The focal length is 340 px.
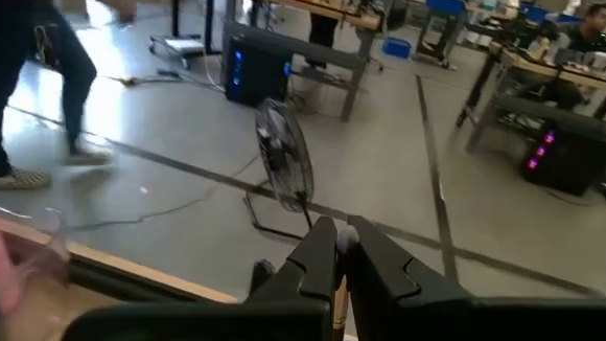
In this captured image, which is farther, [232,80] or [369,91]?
[369,91]

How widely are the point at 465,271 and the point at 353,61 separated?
1.808 meters

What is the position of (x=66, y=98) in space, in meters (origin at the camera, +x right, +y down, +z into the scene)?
(-1.169, -0.354, 1.683)

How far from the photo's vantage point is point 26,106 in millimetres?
2171

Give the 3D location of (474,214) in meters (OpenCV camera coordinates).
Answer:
(1.130, 0.292, 2.189)

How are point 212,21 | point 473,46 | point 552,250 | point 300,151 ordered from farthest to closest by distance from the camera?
point 473,46 → point 212,21 → point 552,250 → point 300,151

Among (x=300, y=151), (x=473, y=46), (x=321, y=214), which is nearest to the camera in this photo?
(x=300, y=151)

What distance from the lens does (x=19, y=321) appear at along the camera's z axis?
0.298m

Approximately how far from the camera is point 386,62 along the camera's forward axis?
16.528ft

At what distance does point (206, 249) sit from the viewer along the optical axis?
149.5 centimetres

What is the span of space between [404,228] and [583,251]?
4.064 ft

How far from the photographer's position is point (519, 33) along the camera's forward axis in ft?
8.700

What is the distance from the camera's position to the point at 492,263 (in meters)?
1.825

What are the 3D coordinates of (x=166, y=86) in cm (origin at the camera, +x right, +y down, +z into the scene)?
(-112.8, -69.8, 281.9)

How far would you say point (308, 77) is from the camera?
293.9 cm

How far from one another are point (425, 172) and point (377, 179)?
1.581 feet

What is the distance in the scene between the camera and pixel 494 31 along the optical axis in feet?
9.348

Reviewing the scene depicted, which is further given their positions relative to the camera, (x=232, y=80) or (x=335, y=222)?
(x=232, y=80)

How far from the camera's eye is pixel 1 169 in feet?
5.163

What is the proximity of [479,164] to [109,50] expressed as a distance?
345.7 centimetres

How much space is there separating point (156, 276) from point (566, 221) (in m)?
2.883

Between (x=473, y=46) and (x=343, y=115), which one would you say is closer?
(x=343, y=115)

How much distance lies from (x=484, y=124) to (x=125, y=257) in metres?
2.857
